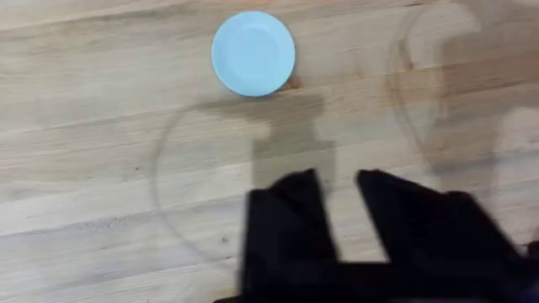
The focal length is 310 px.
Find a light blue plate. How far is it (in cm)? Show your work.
Pixel: (252, 53)
Edges: (211, 54), (296, 54)
Span in the image = 296 − 211 = 85 px
Real span ≈ 11.6 cm
Depth = focal length × real span / span in the image = 310 × 11.6 / 85 = 42.3 cm
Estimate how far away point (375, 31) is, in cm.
43.5
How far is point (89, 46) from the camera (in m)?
0.417
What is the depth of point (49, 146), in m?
0.426
